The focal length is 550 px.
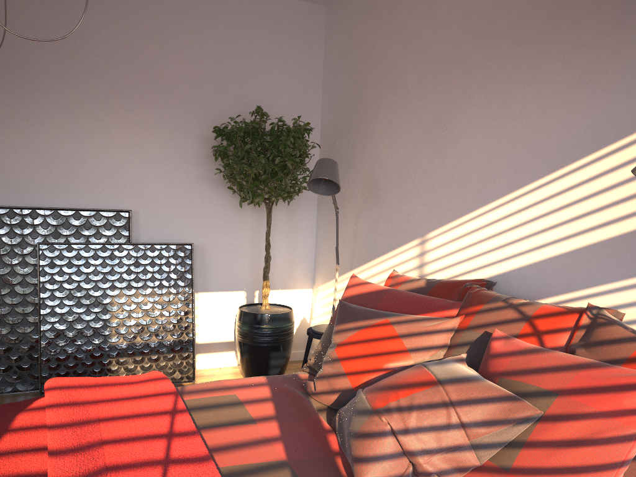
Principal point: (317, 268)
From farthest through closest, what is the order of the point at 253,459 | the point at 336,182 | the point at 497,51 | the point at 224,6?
the point at 224,6 → the point at 336,182 → the point at 497,51 → the point at 253,459

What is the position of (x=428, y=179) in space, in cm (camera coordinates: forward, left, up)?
(322, -65, 53)

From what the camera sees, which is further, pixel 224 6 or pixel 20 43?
pixel 224 6

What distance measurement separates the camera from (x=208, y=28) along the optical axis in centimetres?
404

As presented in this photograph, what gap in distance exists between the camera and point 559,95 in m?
2.38

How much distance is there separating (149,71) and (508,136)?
2576mm

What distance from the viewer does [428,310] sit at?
253 cm

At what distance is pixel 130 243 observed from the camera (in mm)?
3844

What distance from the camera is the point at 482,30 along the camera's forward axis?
2802mm

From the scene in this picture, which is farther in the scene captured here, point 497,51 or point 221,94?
point 221,94

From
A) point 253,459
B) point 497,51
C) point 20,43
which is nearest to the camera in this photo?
point 253,459

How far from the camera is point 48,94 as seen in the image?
3660 millimetres

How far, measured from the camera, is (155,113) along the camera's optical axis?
3.96 m

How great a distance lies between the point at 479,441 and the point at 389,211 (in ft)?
7.08

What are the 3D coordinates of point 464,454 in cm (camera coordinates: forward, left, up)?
(165, -44, -56)

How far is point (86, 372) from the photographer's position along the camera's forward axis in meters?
3.74

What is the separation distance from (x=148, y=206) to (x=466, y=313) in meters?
2.56

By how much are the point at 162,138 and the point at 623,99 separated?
3.00 m

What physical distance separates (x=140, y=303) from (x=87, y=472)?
2.51 metres

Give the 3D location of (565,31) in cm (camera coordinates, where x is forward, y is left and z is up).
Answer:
(235, -106, 101)

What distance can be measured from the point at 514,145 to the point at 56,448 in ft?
7.44

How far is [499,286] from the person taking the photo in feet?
8.92

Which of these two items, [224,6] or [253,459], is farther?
[224,6]
